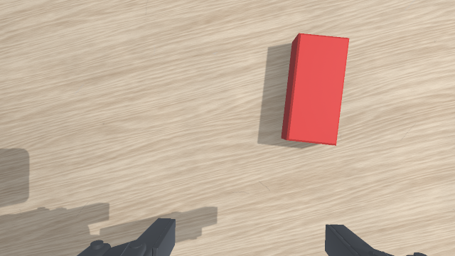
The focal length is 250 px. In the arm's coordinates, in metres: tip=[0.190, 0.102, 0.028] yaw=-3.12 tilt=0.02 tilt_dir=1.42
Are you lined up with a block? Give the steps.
Block: at (315, 89)
Where the gripper would land: (243, 190)
Gap right in the picture ≈ 0.049 m
Gap up in the picture ≈ 0.084 m
Picture right, in the arm's axes = (cos(yaw), sin(yaw)) = (cos(-3.12), sin(-3.12)) = (-1.000, -0.022)
Picture up, in the arm's axes = (-sin(yaw), cos(yaw)) = (0.022, -1.000)
Move = gap right * picture right + gap up * picture up = 0.049 * (-1.000, -0.022) + 0.084 * (0.022, -1.000) = (-0.047, -0.085) m
New position = tip + move = (0.190, 0.102) + (-0.047, -0.085) = (0.143, 0.017) m
Length of the move = sqrt((-0.047)^2 + (-0.085)^2) = 0.097 m
Lined up (within 0.02 m)? 0.097 >= 0.02, so no
